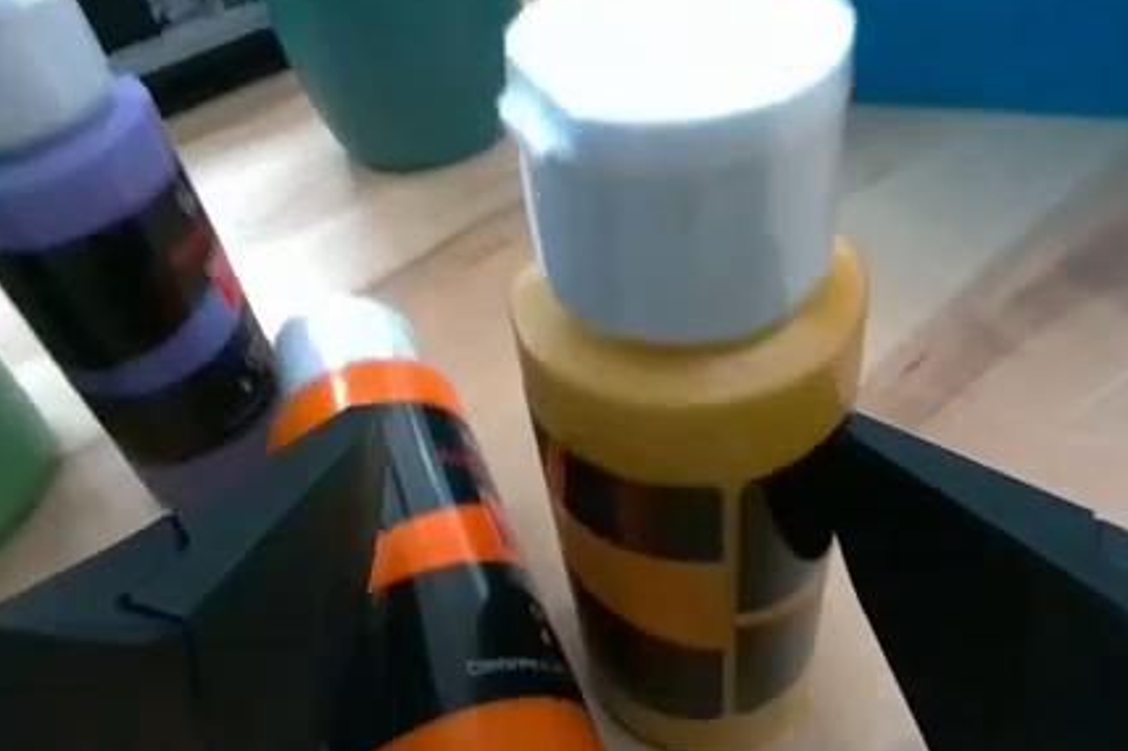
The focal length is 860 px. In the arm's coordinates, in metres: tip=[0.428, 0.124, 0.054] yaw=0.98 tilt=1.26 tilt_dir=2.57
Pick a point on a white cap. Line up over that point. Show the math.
White cap: at (686, 183)
Where the gripper would land: (605, 444)
Gap right in the image ~ 0.006 m
Gap up in the image ~ -0.018 m, ignoring height (the point only appears above the landing spot because of the viewpoint)
Image right, in the arm's axes = (cos(yaw), sin(yaw)) = (cos(0.98), sin(0.98)) = (0.557, 0.830)
Image up, in the arm's axes = (-sin(yaw), cos(yaw)) = (-0.830, 0.557)
Move = gap right * image right + gap up * image up = 0.006 * (0.557, 0.830) + (-0.018) * (-0.830, 0.557) = (0.018, -0.005) m
Target = tip + move = (0.428, 0.124) + (0.018, -0.005) = (0.446, 0.119) m
Length of the move = sqrt(0.018**2 + (-0.005)**2) = 0.019 m
Lined up before the move (within 0.02 m)? 0.019 < 0.02, so yes
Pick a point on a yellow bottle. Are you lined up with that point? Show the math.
Yellow bottle: at (728, 604)
Where the gripper would land: (605, 444)
Gap right in the image ~ 0.013 m
Gap up in the image ~ -0.020 m
Image right, in the arm's axes = (cos(yaw), sin(yaw)) = (cos(0.98), sin(0.98)) = (0.557, 0.830)
Image up, in the arm's axes = (-sin(yaw), cos(yaw)) = (-0.830, 0.557)
Move = gap right * image right + gap up * image up = 0.013 * (0.557, 0.830) + (-0.020) * (-0.830, 0.557) = (0.024, 0.000) m
Target = tip + move = (0.428, 0.124) + (0.024, 0.000) = (0.452, 0.124) m
Length of the move = sqrt(0.024**2 + 0.000**2) = 0.024 m
Lined up (within 0.02 m)? 0.024 >= 0.02, so no
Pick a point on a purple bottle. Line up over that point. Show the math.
Purple bottle: at (98, 235)
Where the gripper would land: (605, 444)
Gap right in the image ~ -0.072 m
Gap up in the image ~ 0.031 m
Image right, in the arm's axes = (cos(yaw), sin(yaw)) = (cos(0.98), sin(0.98)) = (0.557, 0.830)
Image up, in the arm's axes = (-sin(yaw), cos(yaw)) = (-0.830, 0.557)
Move = gap right * image right + gap up * image up = -0.072 * (0.557, 0.830) + 0.031 * (-0.830, 0.557) = (-0.066, -0.042) m
Target = tip + move = (0.428, 0.124) + (-0.066, -0.042) = (0.362, 0.082) m
Length of the move = sqrt((-0.066)**2 + (-0.042)**2) = 0.078 m
Lined up before the move (within 0.02 m)? 0.078 >= 0.02, so no
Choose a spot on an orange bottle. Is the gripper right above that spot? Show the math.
Orange bottle: at (436, 512)
Where the gripper would land: (605, 444)
Gap right in the image ~ -0.022 m
Gap up in the image ~ -0.001 m
Image right, in the arm's axes = (cos(yaw), sin(yaw)) = (cos(0.98), sin(0.98)) = (0.557, 0.830)
Image up, in the arm's axes = (-sin(yaw), cos(yaw)) = (-0.830, 0.557)
Move = gap right * image right + gap up * image up = -0.022 * (0.557, 0.830) + (-0.001) * (-0.830, 0.557) = (-0.011, -0.019) m
Target = tip + move = (0.428, 0.124) + (-0.011, -0.019) = (0.417, 0.105) m
Length of the move = sqrt((-0.011)**2 + (-0.019)**2) = 0.022 m
Lined up (within 0.02 m)? 0.022 >= 0.02, so no
